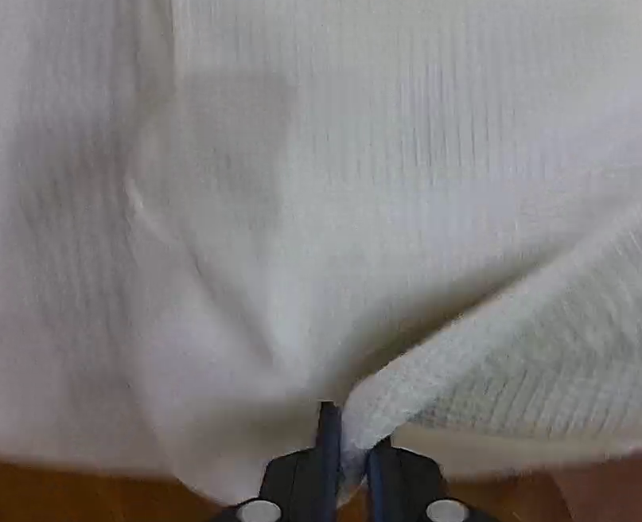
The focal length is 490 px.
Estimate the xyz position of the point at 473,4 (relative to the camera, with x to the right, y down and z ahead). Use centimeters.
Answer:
(4.3, -7.5, 12.3)

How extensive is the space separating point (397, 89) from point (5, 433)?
23.8 cm

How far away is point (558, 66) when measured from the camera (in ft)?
0.407

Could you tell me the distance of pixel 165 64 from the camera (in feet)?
0.495

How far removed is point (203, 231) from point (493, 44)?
4.15 inches

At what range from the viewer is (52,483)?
0.797 metres

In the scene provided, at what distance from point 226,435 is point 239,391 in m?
0.022

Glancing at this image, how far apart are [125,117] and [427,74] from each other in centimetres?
11.0

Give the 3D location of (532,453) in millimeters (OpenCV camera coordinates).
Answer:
(75, 68, 152)

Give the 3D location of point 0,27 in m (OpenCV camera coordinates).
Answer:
(-0.148, -0.110, 0.170)

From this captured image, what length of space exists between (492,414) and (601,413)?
0.132ft

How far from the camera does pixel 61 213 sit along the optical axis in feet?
0.583

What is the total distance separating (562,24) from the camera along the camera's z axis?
4.78 inches

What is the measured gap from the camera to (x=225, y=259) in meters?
0.152

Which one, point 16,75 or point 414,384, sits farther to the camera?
point 16,75

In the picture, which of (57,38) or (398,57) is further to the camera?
(57,38)

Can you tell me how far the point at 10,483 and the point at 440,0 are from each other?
113.5cm

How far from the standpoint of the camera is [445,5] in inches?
4.89

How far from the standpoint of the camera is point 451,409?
0.476ft

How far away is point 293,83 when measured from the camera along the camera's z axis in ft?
0.454
